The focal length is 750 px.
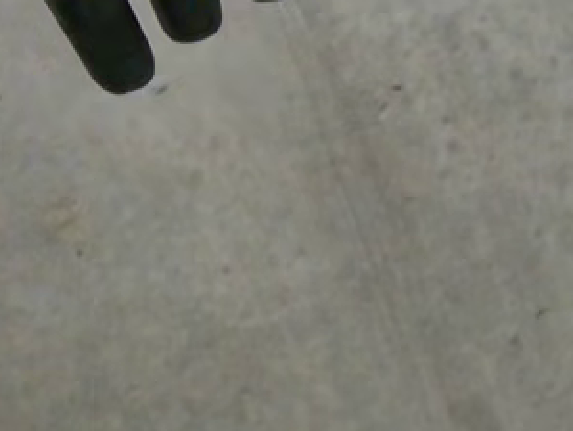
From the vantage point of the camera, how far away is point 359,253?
2.318 ft

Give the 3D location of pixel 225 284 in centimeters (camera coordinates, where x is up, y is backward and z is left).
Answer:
(-6.2, -68.7, 5.2)

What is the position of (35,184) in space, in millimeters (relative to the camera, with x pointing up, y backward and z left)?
(25, -675, 209)

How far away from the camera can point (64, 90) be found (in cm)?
68.8

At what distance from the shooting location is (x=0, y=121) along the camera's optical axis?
0.678 metres

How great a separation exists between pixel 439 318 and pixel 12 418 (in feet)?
1.247

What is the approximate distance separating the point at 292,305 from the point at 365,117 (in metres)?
0.192

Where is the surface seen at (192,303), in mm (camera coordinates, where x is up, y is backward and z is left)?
(-78, -681, 80)

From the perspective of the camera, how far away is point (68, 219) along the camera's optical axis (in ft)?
2.216

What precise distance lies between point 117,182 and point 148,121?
61mm

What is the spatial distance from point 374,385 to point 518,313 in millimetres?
162

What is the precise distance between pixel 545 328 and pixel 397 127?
249mm

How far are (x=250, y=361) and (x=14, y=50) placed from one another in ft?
1.100

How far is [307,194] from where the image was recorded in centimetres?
70.7

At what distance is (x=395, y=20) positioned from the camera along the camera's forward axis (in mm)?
738

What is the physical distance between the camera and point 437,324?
0.709 metres

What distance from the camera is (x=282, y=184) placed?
0.704 metres

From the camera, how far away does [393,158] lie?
72.2cm
